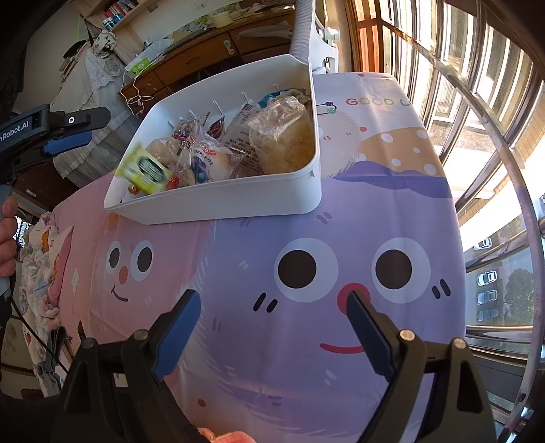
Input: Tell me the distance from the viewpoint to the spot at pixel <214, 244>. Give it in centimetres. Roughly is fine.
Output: 25 centimetres
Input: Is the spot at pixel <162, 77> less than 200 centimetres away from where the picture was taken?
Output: Yep
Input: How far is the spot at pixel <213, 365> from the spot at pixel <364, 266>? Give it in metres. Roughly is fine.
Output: 0.20 metres
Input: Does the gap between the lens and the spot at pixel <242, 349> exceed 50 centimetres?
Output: Nope
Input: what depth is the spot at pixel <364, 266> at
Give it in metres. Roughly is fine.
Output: 0.19 metres
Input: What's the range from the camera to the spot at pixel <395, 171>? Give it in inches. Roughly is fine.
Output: 8 inches
